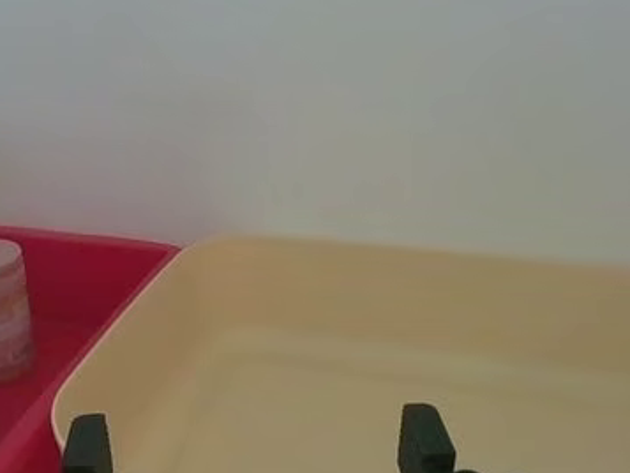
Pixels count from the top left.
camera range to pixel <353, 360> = 0.463 metres.
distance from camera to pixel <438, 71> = 0.417 metres.
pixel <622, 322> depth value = 0.440 metres.
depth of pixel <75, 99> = 0.455 metres.
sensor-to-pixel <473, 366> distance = 0.459 metres.
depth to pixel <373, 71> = 0.422 metres.
